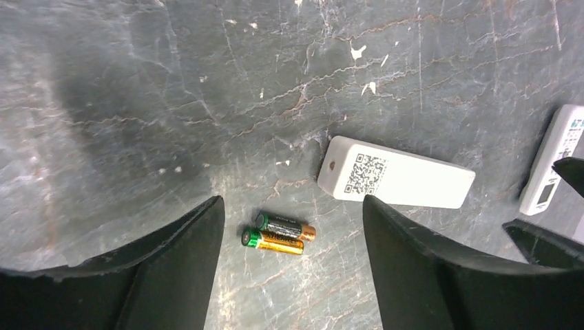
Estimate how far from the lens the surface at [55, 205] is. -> 124 mm
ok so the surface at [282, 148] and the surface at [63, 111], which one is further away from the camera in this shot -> the surface at [282, 148]
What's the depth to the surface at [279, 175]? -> 176 mm
